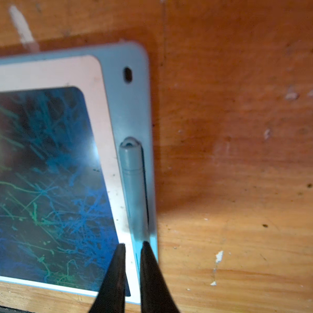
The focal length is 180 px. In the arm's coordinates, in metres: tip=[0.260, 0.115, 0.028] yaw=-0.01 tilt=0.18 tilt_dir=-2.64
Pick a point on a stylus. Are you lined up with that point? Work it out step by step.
Stylus: at (133, 184)
Going straight down, the gripper lands at: (138, 238)
Gap right in the image ~ -0.002 m
Gap up in the image ~ 0.037 m
Image right, in the arm's axes = (cos(yaw), sin(yaw)) = (cos(-0.01), sin(-0.01)) = (1.000, -0.010)
Image up, in the arm's axes = (-sin(yaw), cos(yaw)) = (0.010, 1.000)
Move = gap right * image right + gap up * image up = -0.002 * (1.000, -0.010) + 0.037 * (0.010, 1.000) = (-0.002, 0.037) m
New position = tip + move = (0.260, 0.115) + (-0.002, 0.037) = (0.258, 0.152) m
Distance to move = sqrt((-0.002)**2 + 0.037**2) = 0.037 m
Lined up (within 0.02 m)? 0.037 >= 0.02, so no
